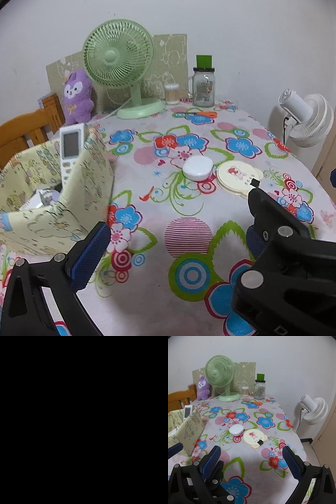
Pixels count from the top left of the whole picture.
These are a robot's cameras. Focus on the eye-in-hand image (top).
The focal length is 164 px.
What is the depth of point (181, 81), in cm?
57.8
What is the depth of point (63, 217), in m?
0.108
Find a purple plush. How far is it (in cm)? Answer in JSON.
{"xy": [77, 97], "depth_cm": 45.8}
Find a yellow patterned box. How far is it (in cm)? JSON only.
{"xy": [42, 208], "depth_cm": 10.1}
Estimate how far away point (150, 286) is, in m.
0.143
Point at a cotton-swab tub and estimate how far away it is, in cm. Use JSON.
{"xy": [172, 94], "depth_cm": 54.1}
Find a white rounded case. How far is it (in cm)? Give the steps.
Pixel: (199, 168)
Opposite edges: (182, 164), (212, 172)
Apparent size = sqrt((212 - 182)**2 + (172 - 164)**2) = 31 px
Real size ~ 4.7 cm
Depth = focal length * real size / apparent size = 164 * 4.7 / 31 = 24.9 cm
